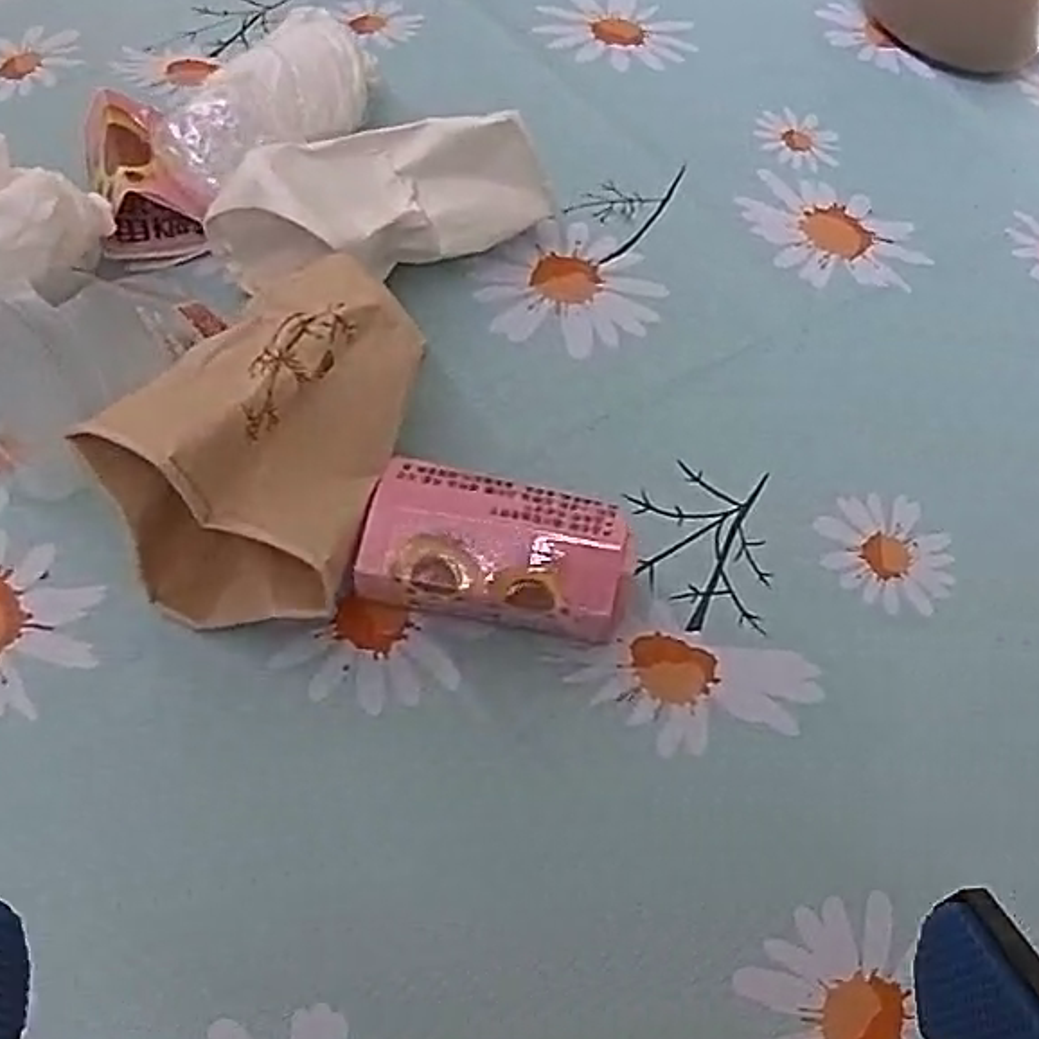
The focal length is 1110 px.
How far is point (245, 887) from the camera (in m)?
0.240
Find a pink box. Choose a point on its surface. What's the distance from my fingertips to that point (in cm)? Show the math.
Where the fingertips would meet: at (463, 879), depth ~ 13.1 cm
Pink box: at (493, 547), depth ~ 25.5 cm
Ahead = object depth - fingertip depth = 25.5 - 13.1 = 12.4 cm
Right of the fingertips ~ 0.7 cm
Down from the fingertips ~ -4.5 cm
Distance = sqrt(ahead**2 + right**2 + down**2) = sqrt(12.4**2 + 0.7**2 + (-4.5)**2) = 13.2 cm
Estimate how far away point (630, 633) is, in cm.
27.8
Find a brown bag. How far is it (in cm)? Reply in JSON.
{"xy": [256, 439], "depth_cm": 24.7}
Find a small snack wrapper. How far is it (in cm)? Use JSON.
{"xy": [139, 187], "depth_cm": 30.4}
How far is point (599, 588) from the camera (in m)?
0.252
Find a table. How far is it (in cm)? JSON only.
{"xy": [831, 358], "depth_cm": 33.0}
